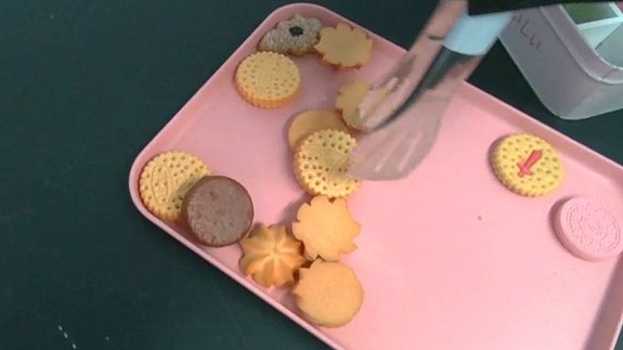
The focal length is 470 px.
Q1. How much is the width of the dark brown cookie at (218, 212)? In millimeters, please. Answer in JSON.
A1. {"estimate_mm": 43}

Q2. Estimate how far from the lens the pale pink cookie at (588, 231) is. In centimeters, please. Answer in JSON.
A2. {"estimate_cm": 31}

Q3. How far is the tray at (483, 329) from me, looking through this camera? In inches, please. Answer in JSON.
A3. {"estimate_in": 11}

